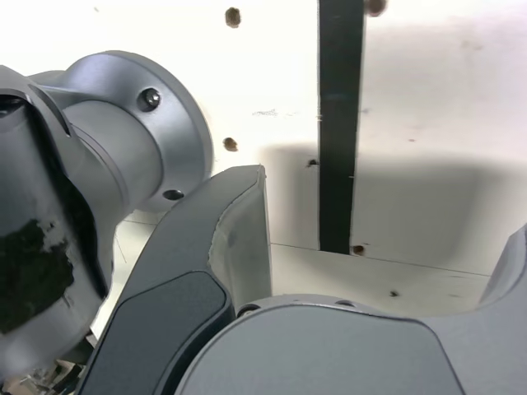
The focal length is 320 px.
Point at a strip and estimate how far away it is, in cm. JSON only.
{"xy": [340, 123], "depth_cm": 16.4}
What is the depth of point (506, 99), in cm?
13.6
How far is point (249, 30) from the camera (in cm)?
15.3
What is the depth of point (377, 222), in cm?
18.9
